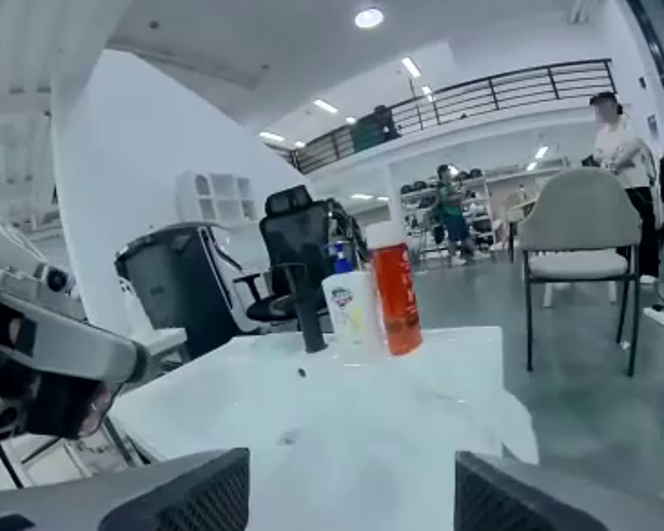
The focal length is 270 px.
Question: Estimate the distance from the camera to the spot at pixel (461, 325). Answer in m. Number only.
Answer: 1.714

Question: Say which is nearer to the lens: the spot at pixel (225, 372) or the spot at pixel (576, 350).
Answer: spot at pixel (225, 372)

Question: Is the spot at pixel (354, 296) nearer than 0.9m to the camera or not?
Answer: Yep.

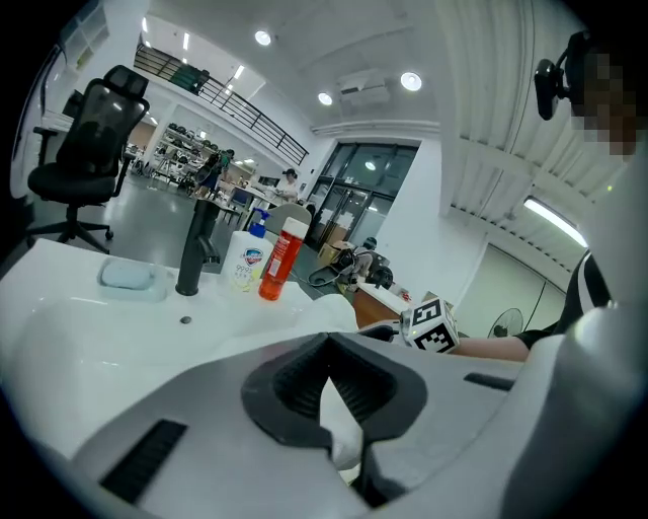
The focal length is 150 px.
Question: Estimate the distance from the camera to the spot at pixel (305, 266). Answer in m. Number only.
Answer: 2.816

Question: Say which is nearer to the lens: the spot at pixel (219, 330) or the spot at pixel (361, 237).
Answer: spot at pixel (219, 330)

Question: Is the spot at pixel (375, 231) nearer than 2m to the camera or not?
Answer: Nope.

